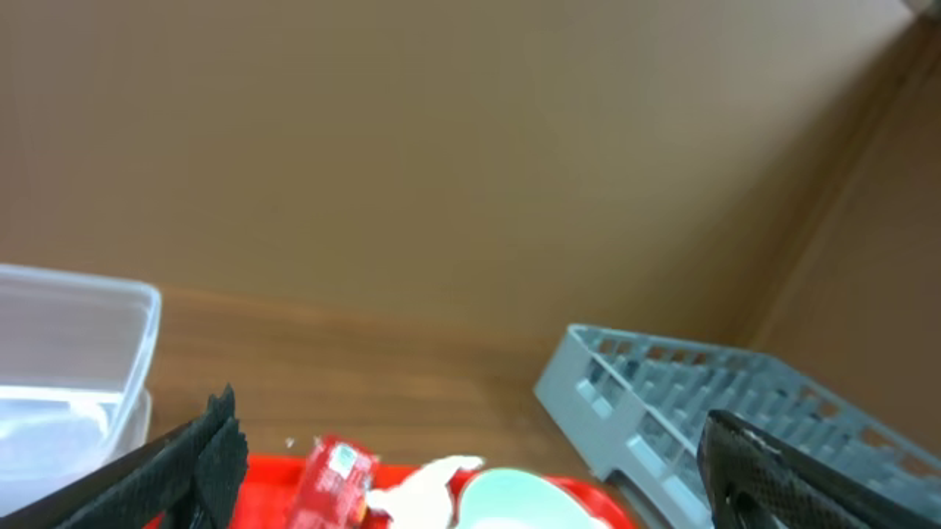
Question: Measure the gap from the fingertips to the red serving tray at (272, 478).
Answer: 33.1 centimetres

